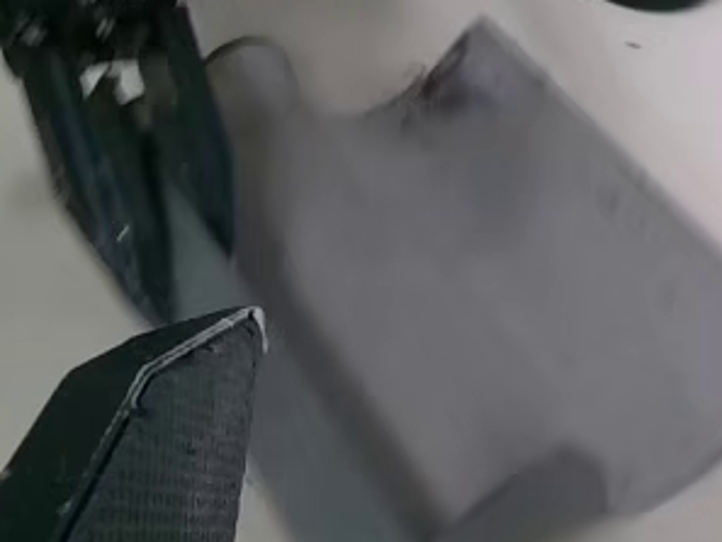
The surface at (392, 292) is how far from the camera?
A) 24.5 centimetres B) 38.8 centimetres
A)
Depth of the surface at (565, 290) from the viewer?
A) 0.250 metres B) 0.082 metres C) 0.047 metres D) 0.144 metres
A)
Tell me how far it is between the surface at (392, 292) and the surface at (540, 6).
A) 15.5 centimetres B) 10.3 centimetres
A)
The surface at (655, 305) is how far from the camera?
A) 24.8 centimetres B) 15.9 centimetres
A)
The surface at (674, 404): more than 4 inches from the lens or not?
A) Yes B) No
A)
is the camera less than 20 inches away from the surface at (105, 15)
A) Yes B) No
A)
